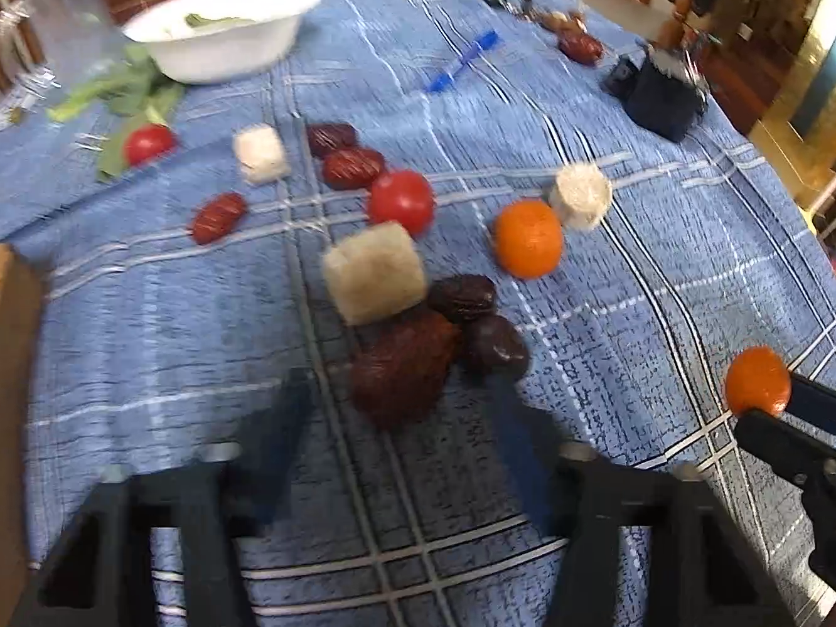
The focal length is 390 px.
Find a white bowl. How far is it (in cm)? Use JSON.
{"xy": [219, 34], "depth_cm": 19.3}
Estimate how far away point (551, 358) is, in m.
0.142
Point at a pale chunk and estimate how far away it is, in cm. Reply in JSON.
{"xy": [374, 272], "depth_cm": 12.7}
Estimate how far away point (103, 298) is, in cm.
14.6
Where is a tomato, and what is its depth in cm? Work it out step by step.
Location: (401, 201)
Endpoints: (370, 190), (434, 209)
Size in pixels = sqrt((434 - 370)^2 + (209 - 190)^2) = 67 px
Actual size ≈ 2.8 cm
Distance from the camera = focal length * actual size / size in pixels = 390 * 2.8 / 67 = 16.3 cm
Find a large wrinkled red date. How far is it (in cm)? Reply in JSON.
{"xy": [401, 373], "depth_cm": 11.7}
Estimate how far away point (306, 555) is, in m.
0.101
